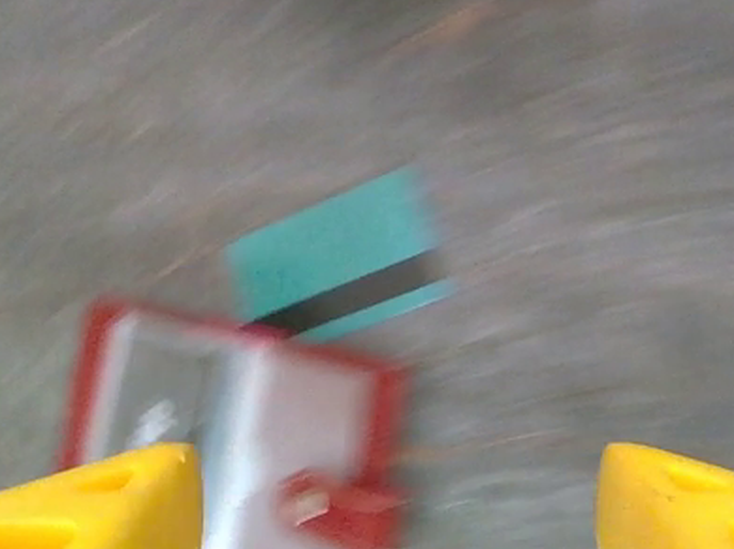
In a per-half count of items, which half's total, left or right, does the holder at column 239, row 491 add to?
[A] right [B] left
Answer: [B]
If the holder at column 239, row 491 gets towed away from the middle of the image, which side goes first, left or right?
[A] right [B] left
Answer: [B]
